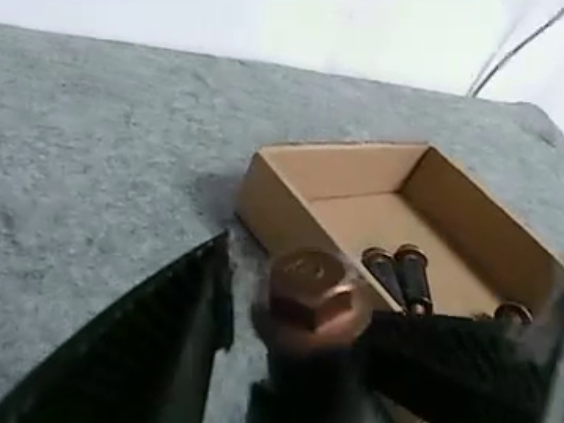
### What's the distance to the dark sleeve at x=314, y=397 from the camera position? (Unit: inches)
4.6 inches

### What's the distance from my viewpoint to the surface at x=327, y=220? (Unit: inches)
16.0 inches

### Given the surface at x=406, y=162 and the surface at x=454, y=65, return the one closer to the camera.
the surface at x=406, y=162

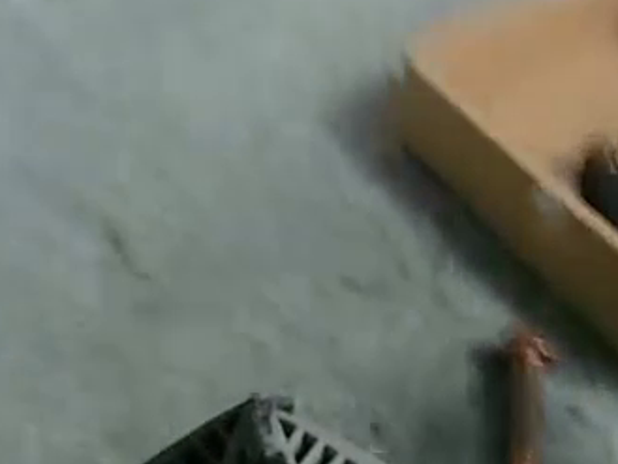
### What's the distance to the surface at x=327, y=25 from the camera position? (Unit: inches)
16.6 inches

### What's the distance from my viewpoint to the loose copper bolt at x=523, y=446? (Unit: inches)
10.2 inches

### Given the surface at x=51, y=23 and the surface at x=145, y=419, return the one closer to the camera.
the surface at x=145, y=419

